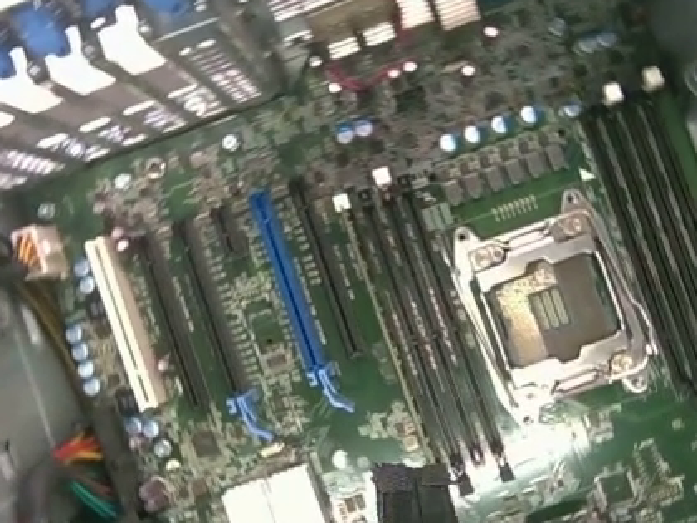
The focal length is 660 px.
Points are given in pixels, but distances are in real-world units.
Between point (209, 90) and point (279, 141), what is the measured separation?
5.2cm

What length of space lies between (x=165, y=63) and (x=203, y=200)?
0.322ft

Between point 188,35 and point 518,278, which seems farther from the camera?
point 518,278

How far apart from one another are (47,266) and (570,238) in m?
0.248

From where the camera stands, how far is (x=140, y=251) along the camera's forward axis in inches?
12.82

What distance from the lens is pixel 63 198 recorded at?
337mm

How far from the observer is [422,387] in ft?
1.047

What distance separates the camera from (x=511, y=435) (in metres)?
0.315

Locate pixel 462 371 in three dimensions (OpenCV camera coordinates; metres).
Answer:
(0.055, 0.053, 0.317)

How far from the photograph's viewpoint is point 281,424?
326mm

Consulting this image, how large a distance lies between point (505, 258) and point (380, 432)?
10.4 centimetres

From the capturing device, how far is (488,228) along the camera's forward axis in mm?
316

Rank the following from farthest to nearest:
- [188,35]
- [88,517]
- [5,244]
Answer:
[5,244] > [88,517] > [188,35]

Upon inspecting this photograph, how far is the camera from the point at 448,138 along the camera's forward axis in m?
0.310

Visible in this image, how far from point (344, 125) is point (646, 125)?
0.147 meters

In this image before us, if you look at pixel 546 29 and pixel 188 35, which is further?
pixel 546 29

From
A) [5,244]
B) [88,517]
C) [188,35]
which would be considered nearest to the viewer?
[188,35]

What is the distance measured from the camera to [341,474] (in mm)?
324

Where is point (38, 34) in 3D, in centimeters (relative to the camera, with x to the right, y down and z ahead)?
(-9.8, -7.2, 20.9)

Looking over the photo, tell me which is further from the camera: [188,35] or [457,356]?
[457,356]

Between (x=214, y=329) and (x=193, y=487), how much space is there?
3.16 inches

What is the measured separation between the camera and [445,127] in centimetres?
31.8

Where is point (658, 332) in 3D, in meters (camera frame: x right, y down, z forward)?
(0.149, 0.034, 0.307)
